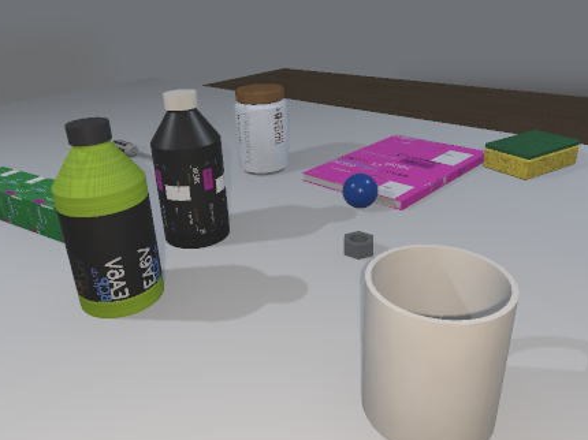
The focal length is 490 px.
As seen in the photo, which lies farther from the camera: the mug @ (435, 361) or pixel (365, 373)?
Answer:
pixel (365, 373)
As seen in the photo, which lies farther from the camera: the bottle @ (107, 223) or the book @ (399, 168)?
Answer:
book
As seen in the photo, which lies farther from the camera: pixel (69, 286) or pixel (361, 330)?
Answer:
pixel (69, 286)
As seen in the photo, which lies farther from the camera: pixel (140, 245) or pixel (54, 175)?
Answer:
pixel (54, 175)
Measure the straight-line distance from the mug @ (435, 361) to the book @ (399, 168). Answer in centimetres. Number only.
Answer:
40.4
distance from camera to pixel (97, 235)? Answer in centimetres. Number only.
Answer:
33.7
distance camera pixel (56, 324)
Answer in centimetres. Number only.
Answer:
36.2
